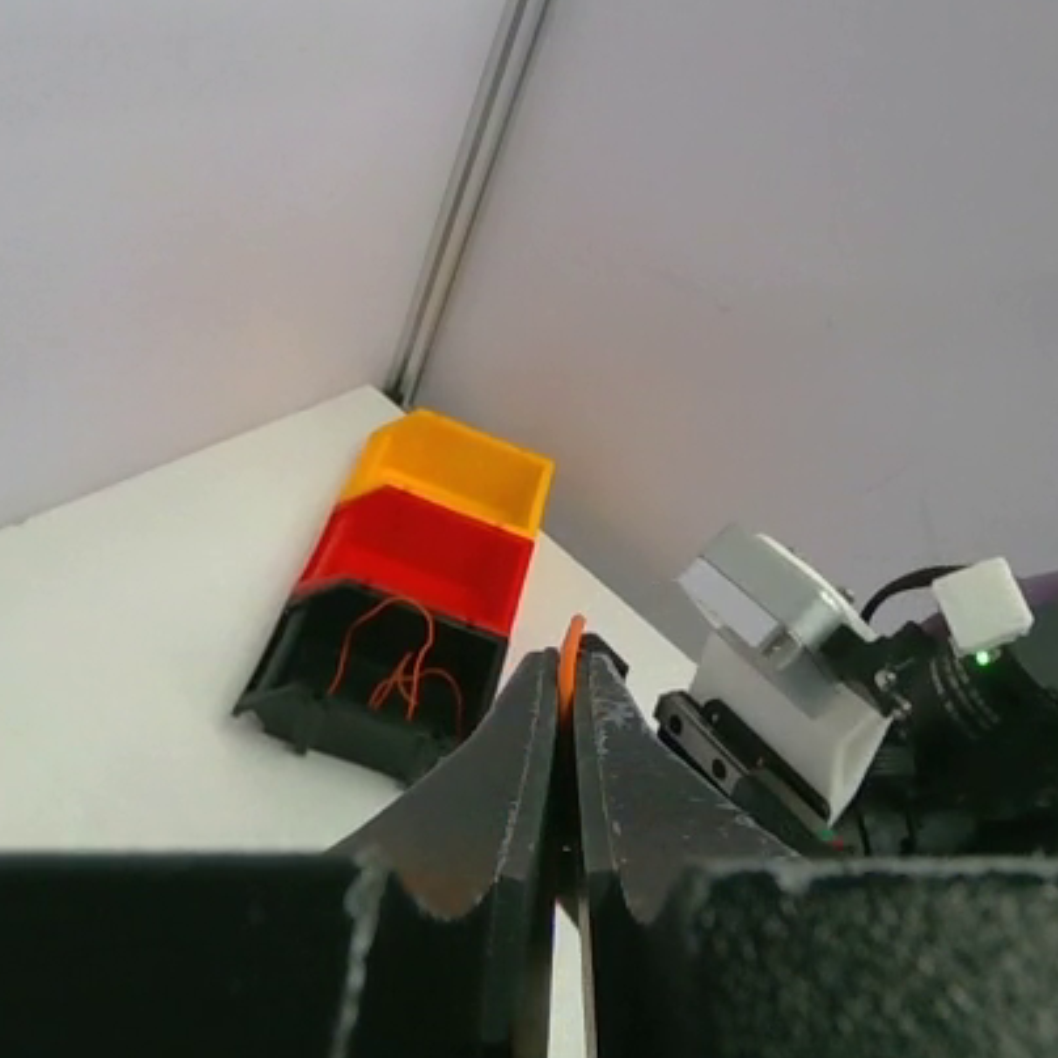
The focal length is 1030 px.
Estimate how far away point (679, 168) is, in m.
0.868
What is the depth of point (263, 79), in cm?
72.2
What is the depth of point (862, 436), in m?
0.869
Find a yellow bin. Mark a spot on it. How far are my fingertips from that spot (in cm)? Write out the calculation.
Where the fingertips would meet: at (565, 671), depth ~ 14.9 cm
Yellow bin: at (462, 470), depth ~ 100.3 cm
Forward = object depth - fingertip depth = 100.3 - 14.9 = 85.4 cm
Right of the fingertips ~ -11.0 cm
Down from the fingertips ~ -9.8 cm
Total distance = sqrt(forward**2 + right**2 + down**2) = sqrt(85.4**2 + (-11.0)**2 + (-9.8)**2) = 86.7 cm
